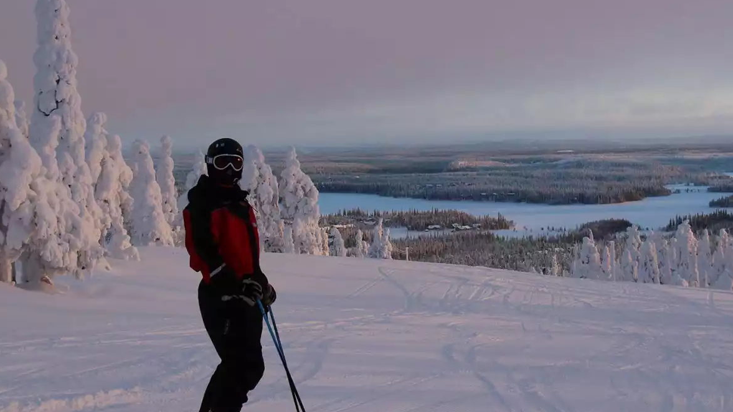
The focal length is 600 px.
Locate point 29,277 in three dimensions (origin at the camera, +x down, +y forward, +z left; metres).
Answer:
(1.37, 11.75, 6.43)

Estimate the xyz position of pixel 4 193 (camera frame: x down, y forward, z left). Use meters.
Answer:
(-0.22, 10.81, 6.31)

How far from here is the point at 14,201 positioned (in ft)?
35.1

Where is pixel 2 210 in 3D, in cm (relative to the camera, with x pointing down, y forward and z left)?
(8, 1107, 651)

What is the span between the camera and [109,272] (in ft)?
46.6

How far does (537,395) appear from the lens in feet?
20.2

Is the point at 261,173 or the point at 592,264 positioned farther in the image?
the point at 592,264

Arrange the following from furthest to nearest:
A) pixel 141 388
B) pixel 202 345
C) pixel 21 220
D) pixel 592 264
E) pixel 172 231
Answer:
pixel 592 264 > pixel 172 231 > pixel 21 220 > pixel 202 345 > pixel 141 388

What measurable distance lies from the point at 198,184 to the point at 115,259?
13.2 meters

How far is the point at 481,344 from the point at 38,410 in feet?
18.5

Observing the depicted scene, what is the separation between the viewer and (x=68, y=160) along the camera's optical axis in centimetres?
1670

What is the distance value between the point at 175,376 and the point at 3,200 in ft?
21.2

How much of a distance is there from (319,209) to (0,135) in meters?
28.9

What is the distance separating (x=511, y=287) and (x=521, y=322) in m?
4.34

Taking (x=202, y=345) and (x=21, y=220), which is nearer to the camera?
(x=202, y=345)

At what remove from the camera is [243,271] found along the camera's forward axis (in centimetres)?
430

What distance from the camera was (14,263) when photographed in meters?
12.4

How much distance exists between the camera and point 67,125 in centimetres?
1672

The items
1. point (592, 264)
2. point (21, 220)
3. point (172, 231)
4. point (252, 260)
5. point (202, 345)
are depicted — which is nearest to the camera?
point (252, 260)

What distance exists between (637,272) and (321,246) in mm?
34056

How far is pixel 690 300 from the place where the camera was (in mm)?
12719

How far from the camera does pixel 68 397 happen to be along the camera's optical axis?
225 inches

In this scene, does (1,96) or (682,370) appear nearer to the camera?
(682,370)
